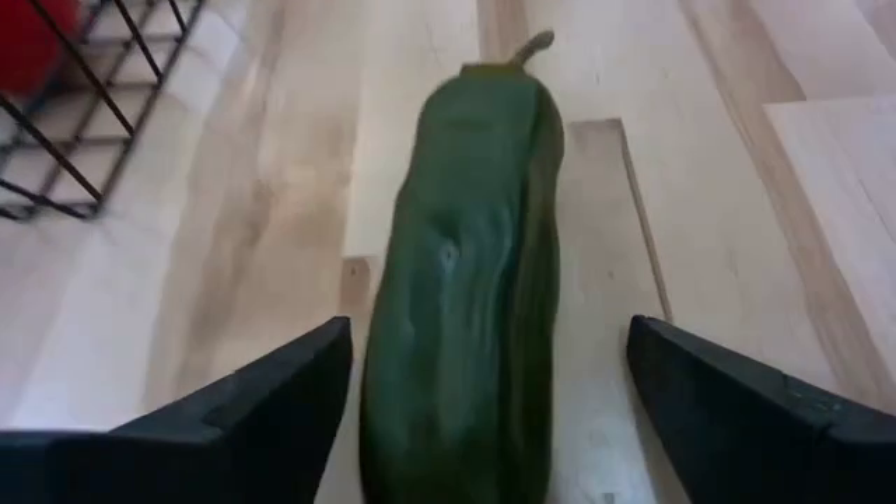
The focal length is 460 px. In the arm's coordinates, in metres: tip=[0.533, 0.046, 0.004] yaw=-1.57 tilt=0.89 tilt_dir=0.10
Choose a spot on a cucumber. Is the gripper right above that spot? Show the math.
Cucumber: pixel (462, 280)
Spot straight below the gripper: (494, 335)
Offset right in the image ≈ -0.005 m
Offset up in the image ≈ 0.001 m
Image right, in the arm's axes = (cos(yaw), sin(yaw)) = (cos(-1.57), sin(-1.57)) = (0.001, -1.000)
Image up, in the arm's axes = (-sin(yaw), cos(yaw)) = (1.000, 0.001)
Move = offset right × image right + offset up × image up = -0.005 × (0.001, -1.000) + 0.001 × (1.000, 0.001) = (0.001, 0.005) m
New position = tip + move = (0.533, 0.046) + (0.001, 0.005) = (0.534, 0.051) m
Distance to move = √(0.001² + 0.005²) = 0.005 m
Lined up (within 0.02 m)? 0.005 < 0.02, so yes
